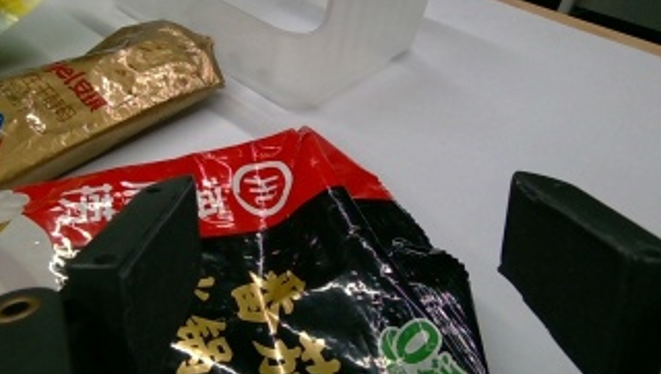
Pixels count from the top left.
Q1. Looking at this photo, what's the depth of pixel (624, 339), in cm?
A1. Estimated at 7.1 centimeters.

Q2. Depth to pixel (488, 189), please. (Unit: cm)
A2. Maybe 23.2 centimeters.

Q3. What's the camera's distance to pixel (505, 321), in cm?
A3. Roughly 17.9 centimeters from the viewpoint.

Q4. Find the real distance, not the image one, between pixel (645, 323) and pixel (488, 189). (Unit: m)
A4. Roughly 0.167 meters.

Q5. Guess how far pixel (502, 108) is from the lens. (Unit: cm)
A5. 28.5 centimeters.

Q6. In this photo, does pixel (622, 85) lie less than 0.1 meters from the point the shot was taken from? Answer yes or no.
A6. no

